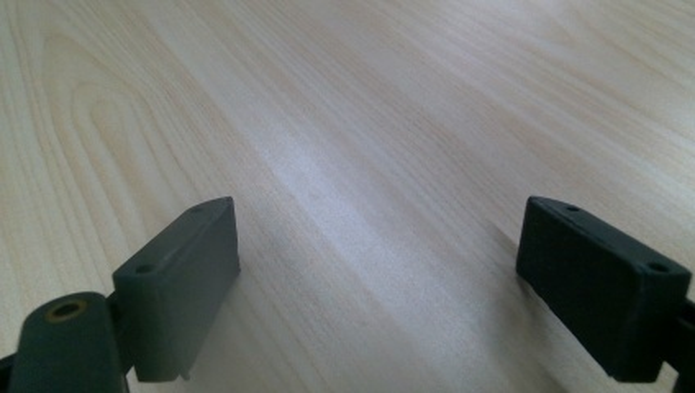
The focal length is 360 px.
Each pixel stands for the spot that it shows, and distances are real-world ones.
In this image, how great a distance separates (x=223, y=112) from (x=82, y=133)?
0.167 ft

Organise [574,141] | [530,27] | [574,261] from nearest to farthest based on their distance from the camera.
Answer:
1. [574,261]
2. [574,141]
3. [530,27]

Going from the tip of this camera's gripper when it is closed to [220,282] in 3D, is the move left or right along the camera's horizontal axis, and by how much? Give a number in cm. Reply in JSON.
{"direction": "left", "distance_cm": 3.9}

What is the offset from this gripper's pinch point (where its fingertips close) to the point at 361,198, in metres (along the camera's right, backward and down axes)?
(-0.004, -0.001, -0.008)

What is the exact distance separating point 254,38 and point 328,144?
0.065 m

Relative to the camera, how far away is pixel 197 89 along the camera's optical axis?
0.137 metres

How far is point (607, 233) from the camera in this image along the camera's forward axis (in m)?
0.068

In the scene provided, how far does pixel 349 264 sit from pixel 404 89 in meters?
0.072

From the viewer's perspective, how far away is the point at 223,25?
0.155 m

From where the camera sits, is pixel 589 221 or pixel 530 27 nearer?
pixel 589 221

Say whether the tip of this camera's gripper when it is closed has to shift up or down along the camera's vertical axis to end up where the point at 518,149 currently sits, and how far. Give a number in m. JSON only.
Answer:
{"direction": "up", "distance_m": 0.025}

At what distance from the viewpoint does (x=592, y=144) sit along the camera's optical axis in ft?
0.401

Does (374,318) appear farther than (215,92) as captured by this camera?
No

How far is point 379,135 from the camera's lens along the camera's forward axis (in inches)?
4.93

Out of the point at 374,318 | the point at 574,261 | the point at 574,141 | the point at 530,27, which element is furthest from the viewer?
the point at 530,27

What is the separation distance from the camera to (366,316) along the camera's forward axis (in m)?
0.096

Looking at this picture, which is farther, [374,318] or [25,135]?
[25,135]

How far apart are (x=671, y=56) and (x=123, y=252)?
0.213 m

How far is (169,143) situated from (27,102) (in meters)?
0.063

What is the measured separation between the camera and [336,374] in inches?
3.54

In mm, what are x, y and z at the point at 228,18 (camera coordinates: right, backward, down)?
(-52, -157, -79)

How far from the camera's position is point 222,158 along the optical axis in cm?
12.2

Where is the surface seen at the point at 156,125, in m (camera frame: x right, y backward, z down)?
(-0.069, -0.129, -0.026)

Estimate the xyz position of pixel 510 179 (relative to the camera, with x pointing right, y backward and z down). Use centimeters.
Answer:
(5.4, -11.6, -0.6)

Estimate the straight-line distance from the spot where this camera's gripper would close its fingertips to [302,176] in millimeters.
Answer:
29

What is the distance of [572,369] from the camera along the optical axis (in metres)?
0.090

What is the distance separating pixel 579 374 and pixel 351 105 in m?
0.106
